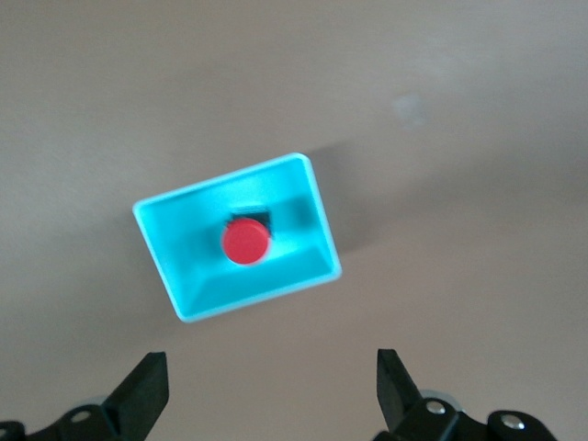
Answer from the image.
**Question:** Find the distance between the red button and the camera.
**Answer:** 11.1 in

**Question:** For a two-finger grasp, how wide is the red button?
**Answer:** 1.4 in

